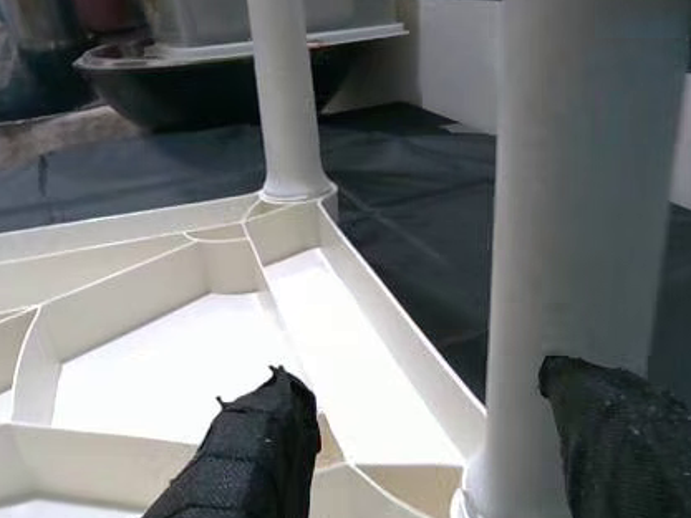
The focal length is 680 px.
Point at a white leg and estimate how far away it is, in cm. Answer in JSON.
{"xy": [599, 2], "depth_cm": 11.6}
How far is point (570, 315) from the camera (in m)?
0.137
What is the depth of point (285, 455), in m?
0.083
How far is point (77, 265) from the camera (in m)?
0.349
